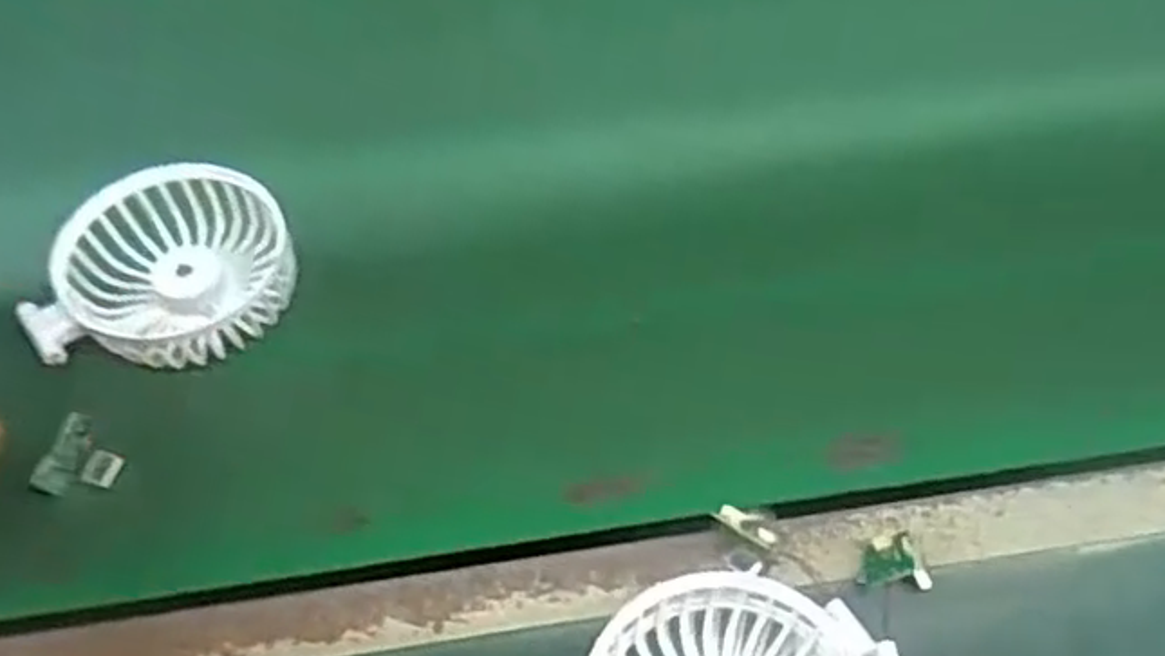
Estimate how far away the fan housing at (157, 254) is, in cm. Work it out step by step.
Endpoints: (18, 305), (289, 305)
True size ≈ 11.4 cm
Apparent size = 289 − 18 = 271 px
Focal length ≈ 1110 px
Distance from the camera = focal length × true size / apparent size = 1110 × 11.4 / 271 = 46.7 cm
